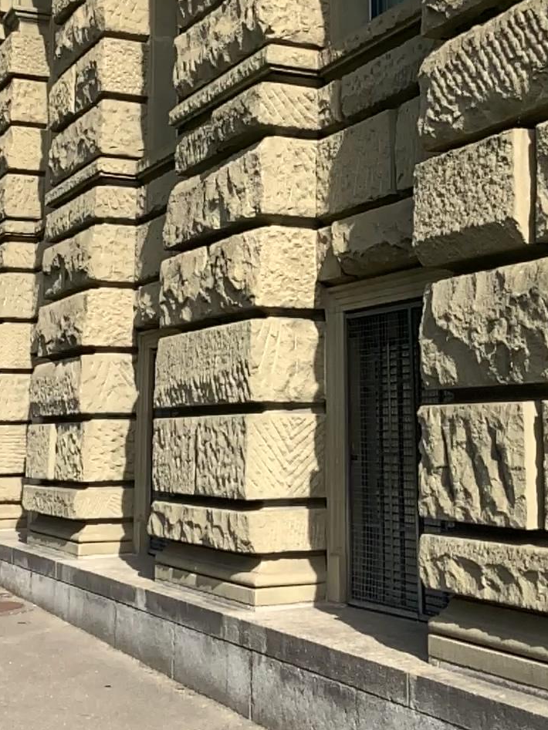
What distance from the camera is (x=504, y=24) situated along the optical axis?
459 centimetres

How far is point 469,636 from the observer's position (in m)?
4.75

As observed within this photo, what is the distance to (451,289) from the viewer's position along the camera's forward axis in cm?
484

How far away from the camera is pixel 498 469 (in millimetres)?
4608

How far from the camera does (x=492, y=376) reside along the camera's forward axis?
15.1ft
